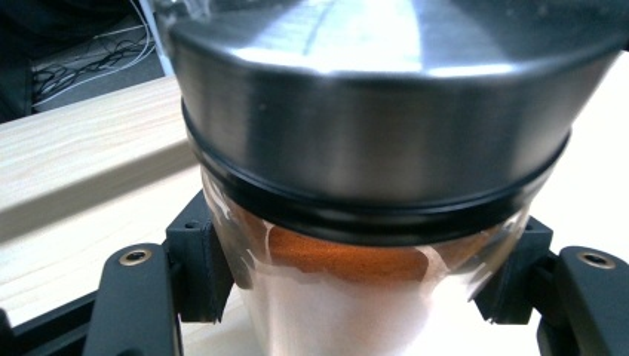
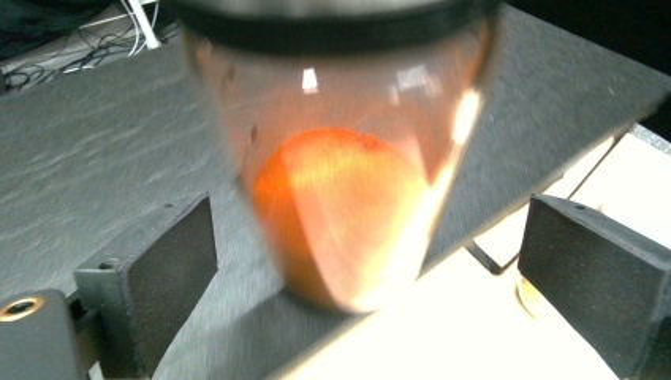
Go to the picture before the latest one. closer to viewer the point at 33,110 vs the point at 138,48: The point at 33,110.
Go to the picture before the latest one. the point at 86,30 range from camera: 6 feet.
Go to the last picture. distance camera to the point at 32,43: 6 feet.
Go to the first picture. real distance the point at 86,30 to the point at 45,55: 1 foot.
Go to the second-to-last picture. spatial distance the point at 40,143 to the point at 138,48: 7 feet.
